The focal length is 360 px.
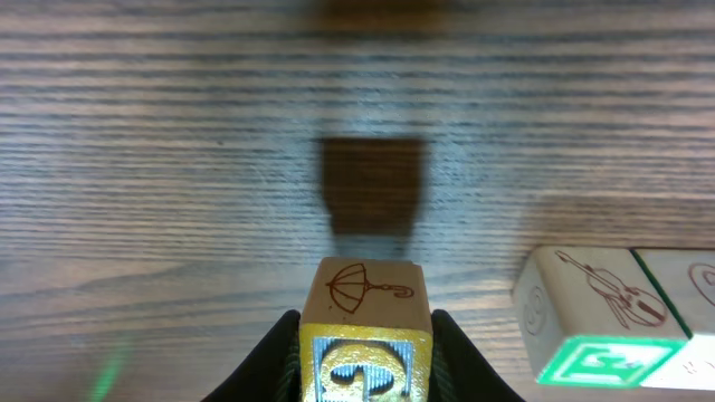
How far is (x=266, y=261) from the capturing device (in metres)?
0.126

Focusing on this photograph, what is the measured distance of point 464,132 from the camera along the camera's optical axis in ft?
0.288

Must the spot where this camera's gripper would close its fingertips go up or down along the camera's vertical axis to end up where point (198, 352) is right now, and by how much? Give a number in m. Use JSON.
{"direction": "down", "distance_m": 0.040}

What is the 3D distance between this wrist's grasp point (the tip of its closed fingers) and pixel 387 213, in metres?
0.034

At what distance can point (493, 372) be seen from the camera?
0.064 meters

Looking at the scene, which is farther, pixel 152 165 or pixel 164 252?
pixel 164 252

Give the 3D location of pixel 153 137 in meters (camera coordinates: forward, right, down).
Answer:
(0.094, -0.053, -0.017)

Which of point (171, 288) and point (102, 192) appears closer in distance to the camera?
point (102, 192)

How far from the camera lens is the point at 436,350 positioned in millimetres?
76

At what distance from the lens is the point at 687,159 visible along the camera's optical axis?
3.52 inches

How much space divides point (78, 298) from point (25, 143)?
0.081 metres

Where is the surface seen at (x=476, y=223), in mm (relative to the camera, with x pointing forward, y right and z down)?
(108, 35, 6)

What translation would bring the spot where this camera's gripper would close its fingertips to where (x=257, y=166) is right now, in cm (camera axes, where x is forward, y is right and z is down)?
(0.3, -2.6, -4.3)

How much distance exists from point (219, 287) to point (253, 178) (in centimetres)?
5.8

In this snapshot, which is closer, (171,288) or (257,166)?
(257,166)

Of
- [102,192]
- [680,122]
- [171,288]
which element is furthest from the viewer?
[171,288]

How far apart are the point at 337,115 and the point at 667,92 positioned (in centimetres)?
7.3

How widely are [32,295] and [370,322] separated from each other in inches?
6.13

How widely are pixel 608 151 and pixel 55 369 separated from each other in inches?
10.87

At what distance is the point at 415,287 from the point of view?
90mm

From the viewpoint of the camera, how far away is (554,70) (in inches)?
3.02

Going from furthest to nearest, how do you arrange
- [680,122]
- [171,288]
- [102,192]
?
1. [171,288]
2. [102,192]
3. [680,122]

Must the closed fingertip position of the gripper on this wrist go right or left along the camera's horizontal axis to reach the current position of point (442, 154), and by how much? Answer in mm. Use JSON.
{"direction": "right", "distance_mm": 22}

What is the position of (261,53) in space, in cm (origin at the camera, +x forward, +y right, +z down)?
(7.8, -2.1, -3.2)

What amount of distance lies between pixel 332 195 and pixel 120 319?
0.409 ft

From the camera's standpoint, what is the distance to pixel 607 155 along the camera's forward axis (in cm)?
9.0

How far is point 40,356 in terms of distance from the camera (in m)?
0.190
